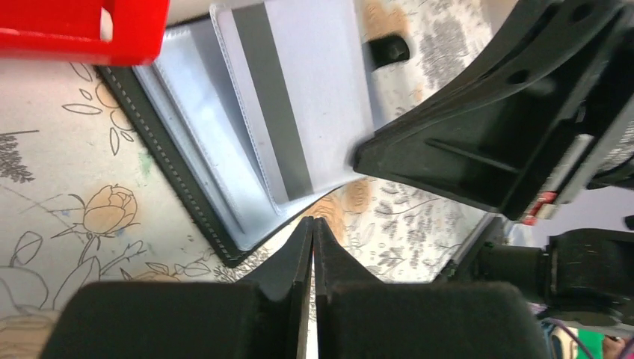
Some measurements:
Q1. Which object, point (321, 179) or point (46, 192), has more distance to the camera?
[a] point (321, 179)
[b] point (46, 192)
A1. a

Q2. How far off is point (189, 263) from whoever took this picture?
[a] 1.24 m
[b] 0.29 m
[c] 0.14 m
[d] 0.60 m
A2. c

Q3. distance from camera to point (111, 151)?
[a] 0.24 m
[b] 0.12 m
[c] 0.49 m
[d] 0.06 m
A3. b

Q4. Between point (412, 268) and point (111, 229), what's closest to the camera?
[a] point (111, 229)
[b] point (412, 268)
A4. a

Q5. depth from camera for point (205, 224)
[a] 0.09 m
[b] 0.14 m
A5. b

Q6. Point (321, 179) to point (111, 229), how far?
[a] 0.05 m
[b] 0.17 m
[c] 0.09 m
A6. c

